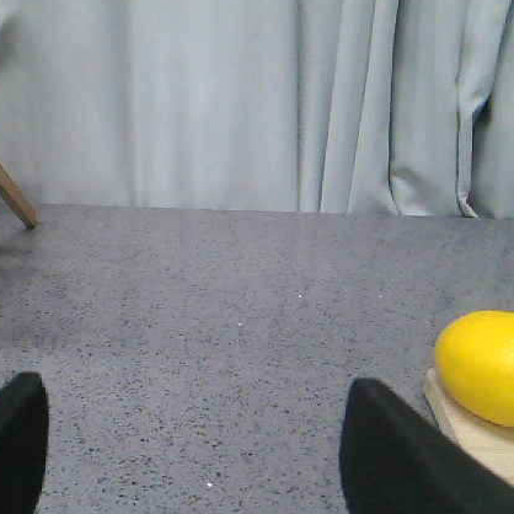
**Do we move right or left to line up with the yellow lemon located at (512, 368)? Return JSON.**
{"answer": "right"}

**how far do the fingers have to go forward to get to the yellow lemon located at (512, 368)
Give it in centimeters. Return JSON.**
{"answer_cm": 19.3}

